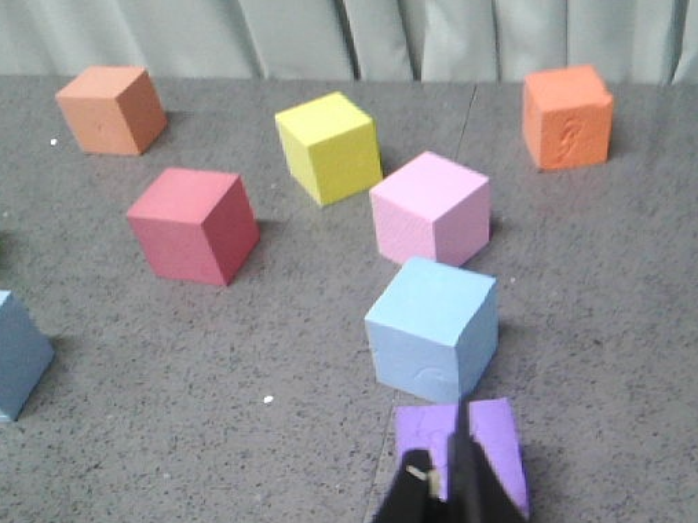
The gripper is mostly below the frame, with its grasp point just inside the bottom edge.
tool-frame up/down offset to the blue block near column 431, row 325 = Down: 3 inches.
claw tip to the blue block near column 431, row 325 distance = 10 inches.
